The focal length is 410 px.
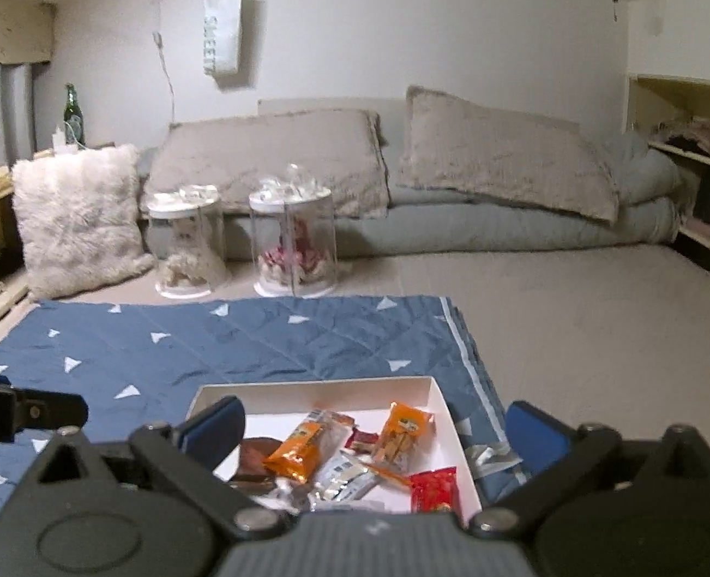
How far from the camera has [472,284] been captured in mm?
924

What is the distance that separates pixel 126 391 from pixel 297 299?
38.3cm

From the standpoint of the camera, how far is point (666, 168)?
1.035m

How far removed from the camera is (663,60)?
97.4cm

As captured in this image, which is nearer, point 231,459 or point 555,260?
point 231,459

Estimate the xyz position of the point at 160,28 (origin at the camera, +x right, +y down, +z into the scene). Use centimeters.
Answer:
(-69.5, -91.7, 109.0)

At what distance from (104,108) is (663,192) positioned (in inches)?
79.05

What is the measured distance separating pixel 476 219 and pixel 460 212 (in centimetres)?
5.0

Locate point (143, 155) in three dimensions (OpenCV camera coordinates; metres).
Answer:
(-0.693, -0.437, 1.146)

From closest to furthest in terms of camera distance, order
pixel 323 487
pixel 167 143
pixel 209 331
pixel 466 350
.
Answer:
pixel 323 487, pixel 466 350, pixel 209 331, pixel 167 143

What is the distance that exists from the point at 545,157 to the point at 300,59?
85.0 centimetres

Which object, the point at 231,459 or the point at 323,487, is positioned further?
the point at 231,459

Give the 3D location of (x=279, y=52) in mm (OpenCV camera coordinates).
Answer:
(-262, -795, 1183)

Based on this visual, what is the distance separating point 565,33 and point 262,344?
1.488m

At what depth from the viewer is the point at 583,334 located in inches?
28.08

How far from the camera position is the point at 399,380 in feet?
1.743

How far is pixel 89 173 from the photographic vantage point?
33.24 inches

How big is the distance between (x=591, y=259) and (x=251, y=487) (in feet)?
3.574

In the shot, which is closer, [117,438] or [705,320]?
[117,438]

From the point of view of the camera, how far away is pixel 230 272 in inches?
40.52

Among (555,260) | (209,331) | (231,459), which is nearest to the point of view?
(231,459)

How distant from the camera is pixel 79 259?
840 mm

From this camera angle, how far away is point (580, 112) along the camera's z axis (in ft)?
4.221
